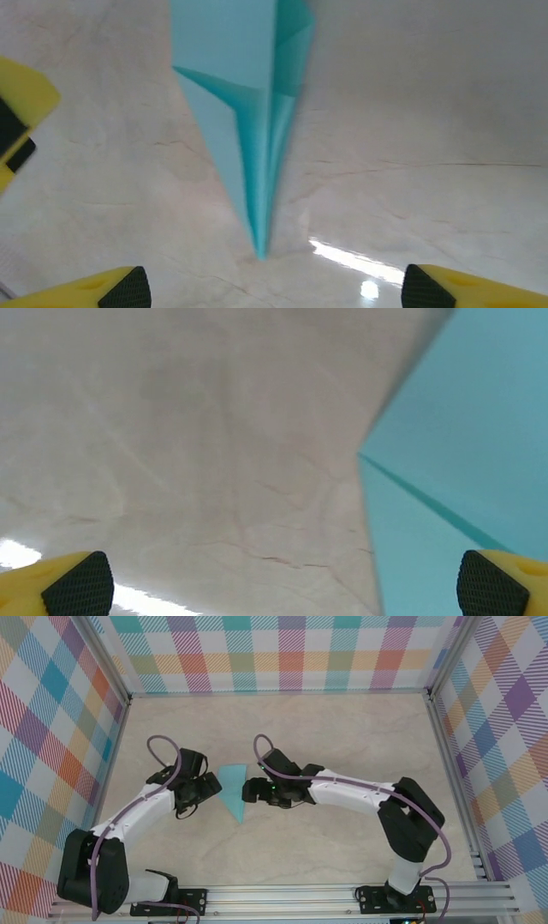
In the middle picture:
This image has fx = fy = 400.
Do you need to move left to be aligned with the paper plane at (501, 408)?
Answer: no
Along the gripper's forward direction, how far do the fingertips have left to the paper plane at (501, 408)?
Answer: 9.2 cm
